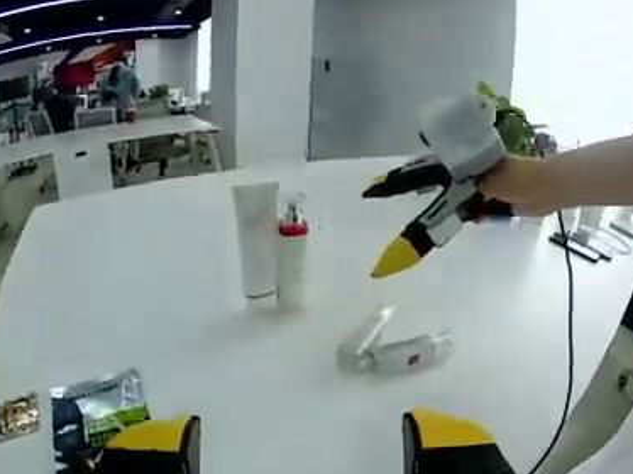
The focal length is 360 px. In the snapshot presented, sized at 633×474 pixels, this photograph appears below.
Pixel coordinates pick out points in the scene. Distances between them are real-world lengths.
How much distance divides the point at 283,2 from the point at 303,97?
86.3 cm

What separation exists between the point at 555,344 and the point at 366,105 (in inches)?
125.57

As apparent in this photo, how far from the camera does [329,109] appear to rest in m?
3.709

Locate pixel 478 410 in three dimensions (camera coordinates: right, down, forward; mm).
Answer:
(189, 196, 347)

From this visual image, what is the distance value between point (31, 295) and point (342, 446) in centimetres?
55.6

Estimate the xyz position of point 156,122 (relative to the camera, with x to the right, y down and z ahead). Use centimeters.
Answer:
(-135.2, -99.3, 274.2)

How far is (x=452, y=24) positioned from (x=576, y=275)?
8.143ft

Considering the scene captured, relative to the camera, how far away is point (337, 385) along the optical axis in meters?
0.384

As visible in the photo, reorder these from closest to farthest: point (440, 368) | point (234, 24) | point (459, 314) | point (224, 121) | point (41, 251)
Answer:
point (440, 368)
point (459, 314)
point (41, 251)
point (234, 24)
point (224, 121)

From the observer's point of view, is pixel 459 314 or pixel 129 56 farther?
pixel 129 56

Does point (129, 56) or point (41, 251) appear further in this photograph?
point (129, 56)

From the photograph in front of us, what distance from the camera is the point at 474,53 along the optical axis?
89.29 inches

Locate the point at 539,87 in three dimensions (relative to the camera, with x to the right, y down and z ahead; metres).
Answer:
(1.529, -1.031, 1.950)

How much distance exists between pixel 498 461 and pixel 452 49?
298.2 centimetres

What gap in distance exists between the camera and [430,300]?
554 millimetres

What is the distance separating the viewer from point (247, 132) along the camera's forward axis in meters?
2.819

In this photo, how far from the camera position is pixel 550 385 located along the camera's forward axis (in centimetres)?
37.4

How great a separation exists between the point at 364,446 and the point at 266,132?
2852 mm

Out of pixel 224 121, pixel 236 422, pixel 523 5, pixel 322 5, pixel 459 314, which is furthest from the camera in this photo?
pixel 322 5

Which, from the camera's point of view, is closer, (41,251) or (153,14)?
(41,251)

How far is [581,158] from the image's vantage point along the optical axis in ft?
0.880

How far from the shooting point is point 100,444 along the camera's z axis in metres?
0.264

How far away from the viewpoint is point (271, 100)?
2.807 metres
